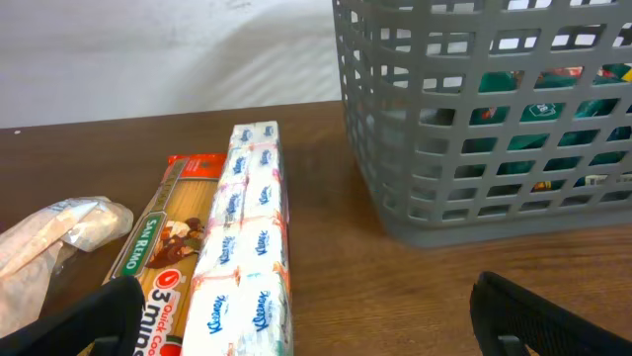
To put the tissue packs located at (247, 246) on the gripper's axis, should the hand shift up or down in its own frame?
Down.
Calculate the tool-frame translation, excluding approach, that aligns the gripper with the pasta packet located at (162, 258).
Left by 127 millimeters; down by 103 millimeters.
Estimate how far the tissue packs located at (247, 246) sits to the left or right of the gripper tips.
Left by 47 millimeters.
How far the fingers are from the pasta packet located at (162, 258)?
213 millimeters.
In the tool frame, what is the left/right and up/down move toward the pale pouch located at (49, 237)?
Left by 221 millimeters; down by 87 millimeters.
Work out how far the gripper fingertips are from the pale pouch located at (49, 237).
277 millimeters.
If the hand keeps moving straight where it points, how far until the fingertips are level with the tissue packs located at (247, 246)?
105 millimeters.
